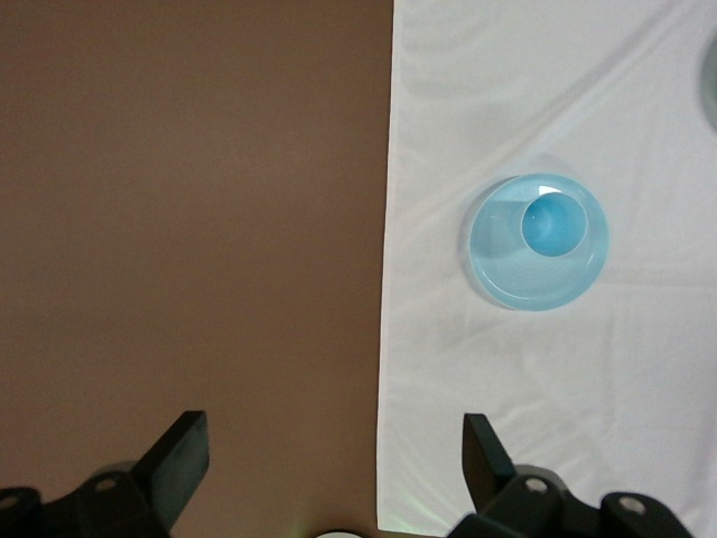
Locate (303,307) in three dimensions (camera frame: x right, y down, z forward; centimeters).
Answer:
(-8.5, 4.9, 62.5)

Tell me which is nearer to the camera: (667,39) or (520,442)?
(667,39)

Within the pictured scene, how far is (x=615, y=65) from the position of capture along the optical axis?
0.551 metres

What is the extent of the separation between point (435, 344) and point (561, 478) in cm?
28.5

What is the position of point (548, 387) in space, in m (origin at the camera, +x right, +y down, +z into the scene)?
(0.270, 0.164, 0.626)

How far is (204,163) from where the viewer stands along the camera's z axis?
1.964 ft

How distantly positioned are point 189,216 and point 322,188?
0.193m

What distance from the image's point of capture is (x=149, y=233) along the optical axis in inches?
24.35

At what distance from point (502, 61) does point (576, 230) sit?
9.49 inches

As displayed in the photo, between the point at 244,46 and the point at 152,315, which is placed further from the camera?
the point at 152,315

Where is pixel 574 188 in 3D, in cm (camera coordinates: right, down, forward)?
(28.3, -11.3, 57.6)

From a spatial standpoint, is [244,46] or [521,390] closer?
[244,46]

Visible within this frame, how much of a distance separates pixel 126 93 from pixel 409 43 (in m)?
0.389

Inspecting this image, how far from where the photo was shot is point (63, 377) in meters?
0.662

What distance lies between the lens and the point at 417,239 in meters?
0.600

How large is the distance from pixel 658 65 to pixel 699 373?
425mm

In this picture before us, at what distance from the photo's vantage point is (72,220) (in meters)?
0.621

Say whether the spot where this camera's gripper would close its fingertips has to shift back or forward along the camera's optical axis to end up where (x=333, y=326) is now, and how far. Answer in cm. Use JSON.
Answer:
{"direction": "forward", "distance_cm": 46.3}

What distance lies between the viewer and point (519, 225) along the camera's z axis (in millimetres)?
588

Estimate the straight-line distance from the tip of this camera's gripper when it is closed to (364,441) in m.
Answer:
0.527

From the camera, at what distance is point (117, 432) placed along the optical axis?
673 millimetres

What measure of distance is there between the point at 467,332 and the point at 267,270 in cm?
29.9

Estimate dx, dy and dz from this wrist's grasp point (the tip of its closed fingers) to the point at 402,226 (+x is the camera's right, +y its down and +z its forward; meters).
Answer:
(0.066, -0.127, 0.434)

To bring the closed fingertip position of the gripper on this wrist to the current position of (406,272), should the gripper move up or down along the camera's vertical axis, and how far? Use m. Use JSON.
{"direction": "up", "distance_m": 0.064}

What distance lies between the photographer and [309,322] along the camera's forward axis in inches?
24.75
